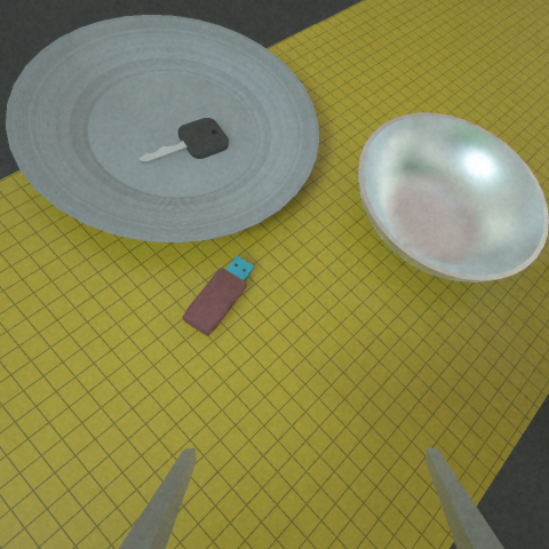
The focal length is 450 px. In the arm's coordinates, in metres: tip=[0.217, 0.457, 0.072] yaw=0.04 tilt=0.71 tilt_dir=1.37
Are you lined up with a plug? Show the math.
Plug: pixel (219, 296)
Going straight down, the gripper lands at: (269, 472)
Offset right in the picture ≈ -0.032 m
Offset up in the picture ≈ 0.085 m
Picture right, in the arm's axes = (cos(yaw), sin(yaw)) = (cos(0.04), sin(0.04)) = (0.999, 0.040)
Picture up, in the arm's axes = (-sin(yaw), cos(yaw)) = (-0.040, 0.999)
Move = offset right × picture right + offset up × picture up = -0.032 × (0.999, 0.040) + 0.085 × (-0.040, 0.999) = (-0.035, 0.084) m
New position = tip + move = (0.217, 0.457) + (-0.035, 0.084) = (0.182, 0.541) m
Distance to move = √((-0.035)² + 0.084²) = 0.091 m
Lined up (within 0.02 m)? 0.091 ≥ 0.02, so no
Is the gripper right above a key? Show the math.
Key: pixel (195, 141)
Going straight down, the gripper lands at: (269, 472)
Offset right in the picture ≈ -0.056 m
Offset up in the picture ≈ 0.190 m
Picture right, in the arm's axes = (cos(yaw), sin(yaw)) = (cos(0.04), sin(0.04)) = (0.999, 0.040)
Picture up, in the arm's axes = (-sin(yaw), cos(yaw)) = (-0.040, 0.999)
Move = offset right × picture right + offset up × picture up = -0.056 × (0.999, 0.040) + 0.190 × (-0.040, 0.999) = (-0.064, 0.188) m
New position = tip + move = (0.217, 0.457) + (-0.064, 0.188) = (0.153, 0.645) m
Distance to move = √((-0.064)² + 0.188²) = 0.199 m
Lined up (within 0.02 m)? 0.199 ≥ 0.02, so no
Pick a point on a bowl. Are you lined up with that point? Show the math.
Bowl: pixel (452, 198)
Going straight down, the gripper lands at: (269, 472)
Offset right in the picture ≈ 0.119 m
Offset up in the picture ≈ 0.175 m
Picture right, in the arm's axes = (cos(yaw), sin(yaw)) = (cos(0.04), sin(0.04)) = (0.999, 0.040)
Picture up, in the arm's axes = (-sin(yaw), cos(yaw)) = (-0.040, 0.999)
Move = offset right × picture right + offset up × picture up = 0.119 × (0.999, 0.040) + 0.175 × (-0.040, 0.999) = (0.112, 0.180) m
New position = tip + move = (0.217, 0.457) + (0.112, 0.180) = (0.329, 0.637) m
Distance to move = √(0.112² + 0.180²) = 0.212 m
Lined up (within 0.02 m)? 0.212 ≥ 0.02, so no
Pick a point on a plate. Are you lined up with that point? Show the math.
Plate: pixel (142, 109)
Going straight down, the gripper lands at: (269, 472)
Offset right in the picture ≈ -0.092 m
Offset up in the picture ≈ 0.214 m
Picture right, in the arm's axes = (cos(yaw), sin(yaw)) = (cos(0.04), sin(0.04)) = (0.999, 0.040)
Picture up, in the arm's axes = (-sin(yaw), cos(yaw)) = (-0.040, 0.999)
Move = offset right × picture right + offset up × picture up = -0.092 × (0.999, 0.040) + 0.214 × (-0.040, 0.999) = (-0.100, 0.210) m
New position = tip + move = (0.217, 0.457) + (-0.100, 0.210) = (0.117, 0.667) m
Distance to move = √((-0.100)² + 0.210²) = 0.233 m
Lined up (within 0.02 m)? 0.233 ≥ 0.02, so no
